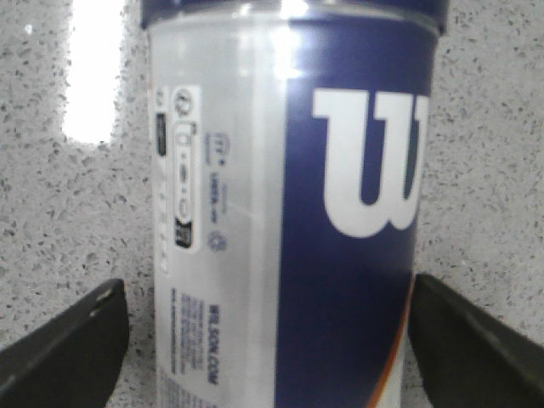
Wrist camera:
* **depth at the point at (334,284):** 0.085 m
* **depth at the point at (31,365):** 0.073 m
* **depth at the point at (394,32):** 0.078 m
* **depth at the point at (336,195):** 0.081 m
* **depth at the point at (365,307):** 0.089 m
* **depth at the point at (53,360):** 0.077 m
